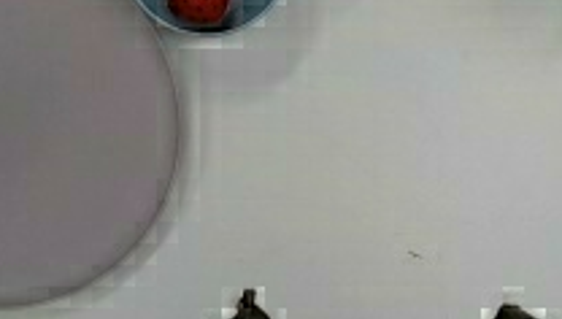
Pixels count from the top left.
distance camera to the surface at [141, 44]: 53.5 centimetres
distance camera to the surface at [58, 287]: 52.7 centimetres
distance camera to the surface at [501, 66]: 57.8 centimetres
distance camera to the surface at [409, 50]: 57.2 centimetres
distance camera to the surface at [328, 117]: 56.3 centimetres
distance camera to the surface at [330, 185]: 56.0 centimetres
